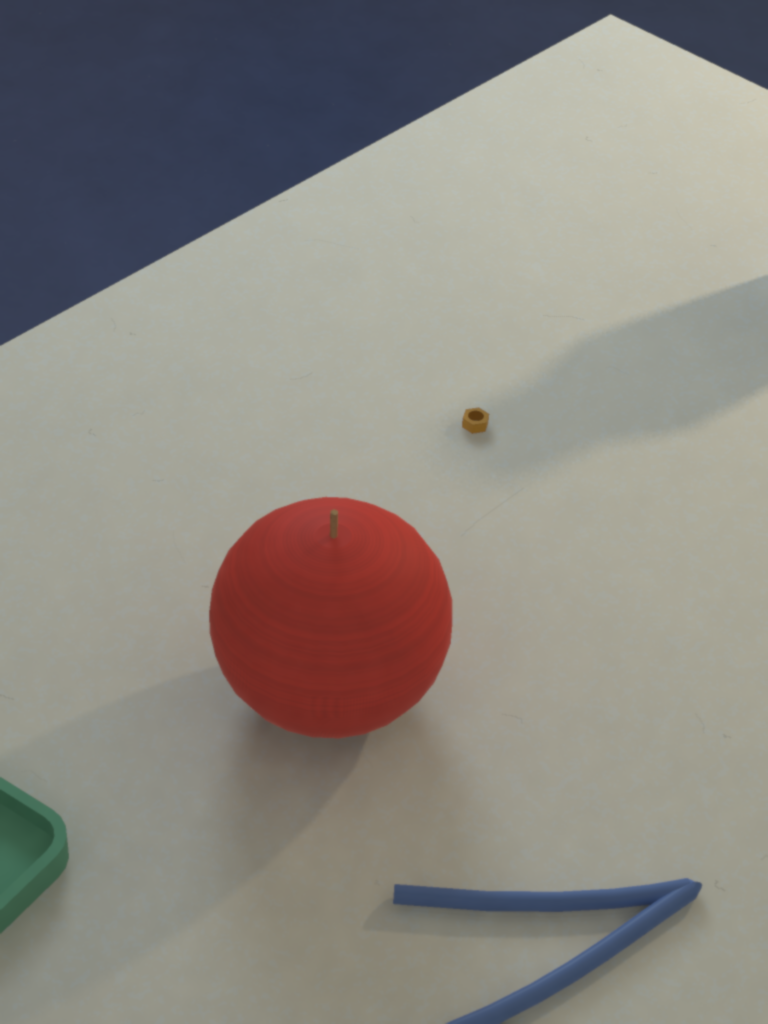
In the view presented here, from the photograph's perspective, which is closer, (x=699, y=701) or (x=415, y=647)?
(x=415, y=647)

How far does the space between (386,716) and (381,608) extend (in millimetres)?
41

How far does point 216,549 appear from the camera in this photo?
75.4cm

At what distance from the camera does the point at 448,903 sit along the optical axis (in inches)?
25.07

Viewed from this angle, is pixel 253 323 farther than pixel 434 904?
Yes

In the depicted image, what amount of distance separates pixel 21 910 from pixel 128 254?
136.2cm

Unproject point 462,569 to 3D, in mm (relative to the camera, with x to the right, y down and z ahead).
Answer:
(29, 21, 752)

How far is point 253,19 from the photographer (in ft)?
7.434

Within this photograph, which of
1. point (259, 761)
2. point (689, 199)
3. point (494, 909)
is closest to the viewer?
point (494, 909)

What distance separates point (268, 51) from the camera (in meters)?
2.217

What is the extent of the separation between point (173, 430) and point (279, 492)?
0.180 feet

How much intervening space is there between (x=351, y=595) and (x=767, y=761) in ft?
0.519

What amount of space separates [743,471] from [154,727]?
25.8cm

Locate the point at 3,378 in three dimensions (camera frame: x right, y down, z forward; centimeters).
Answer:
(-15.3, -5.4, 82.1)

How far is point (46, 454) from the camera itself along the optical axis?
0.789m

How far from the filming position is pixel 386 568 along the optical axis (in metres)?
0.650

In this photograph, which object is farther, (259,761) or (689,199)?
(689,199)

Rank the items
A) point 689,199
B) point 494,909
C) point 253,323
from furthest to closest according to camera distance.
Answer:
point 689,199
point 253,323
point 494,909

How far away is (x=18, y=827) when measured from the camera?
654mm

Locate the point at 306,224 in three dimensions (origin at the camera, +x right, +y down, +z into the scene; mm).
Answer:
(-34, -128, 907)

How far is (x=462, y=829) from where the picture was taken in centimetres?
66.4

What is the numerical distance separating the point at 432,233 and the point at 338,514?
27.5 cm

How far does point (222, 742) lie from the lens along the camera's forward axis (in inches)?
27.04
